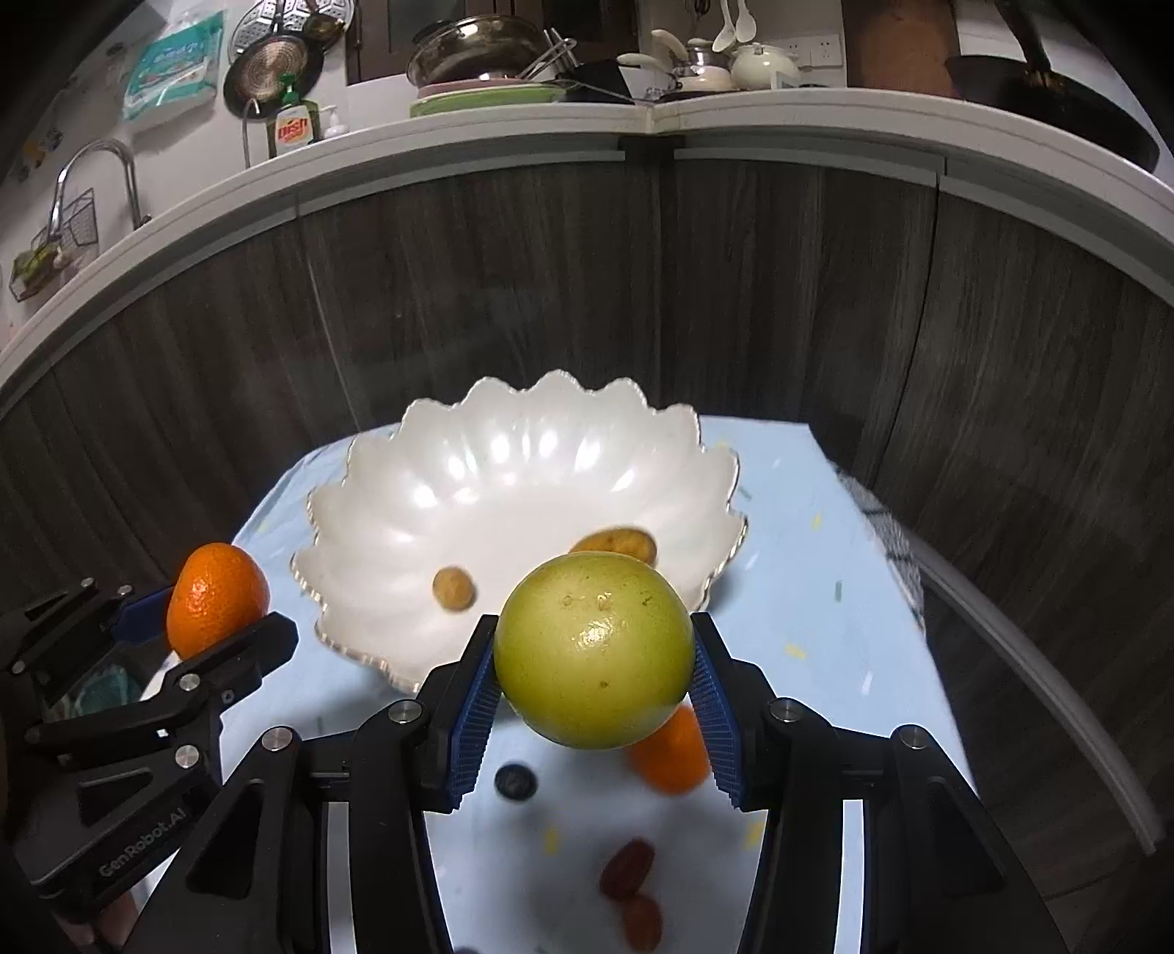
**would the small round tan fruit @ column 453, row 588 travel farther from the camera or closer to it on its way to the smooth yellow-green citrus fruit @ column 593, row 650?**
closer

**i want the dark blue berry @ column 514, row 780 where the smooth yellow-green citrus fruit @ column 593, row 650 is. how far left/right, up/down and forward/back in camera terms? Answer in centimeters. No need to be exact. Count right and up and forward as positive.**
[+4, +11, -11]

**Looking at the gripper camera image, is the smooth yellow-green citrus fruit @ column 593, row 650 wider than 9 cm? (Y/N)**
N

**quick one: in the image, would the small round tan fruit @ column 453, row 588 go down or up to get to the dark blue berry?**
down

